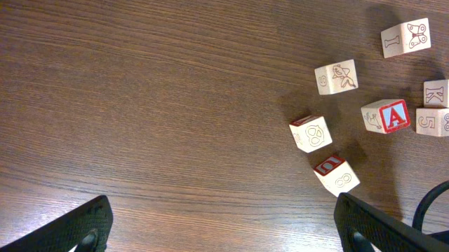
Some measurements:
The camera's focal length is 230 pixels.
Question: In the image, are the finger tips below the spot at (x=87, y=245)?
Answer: no

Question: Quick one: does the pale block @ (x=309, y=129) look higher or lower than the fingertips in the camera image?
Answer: higher

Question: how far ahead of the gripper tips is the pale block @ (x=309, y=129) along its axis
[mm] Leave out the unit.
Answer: 141

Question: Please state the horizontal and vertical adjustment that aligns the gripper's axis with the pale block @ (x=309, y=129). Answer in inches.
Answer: right by 3.5, down by 1.4

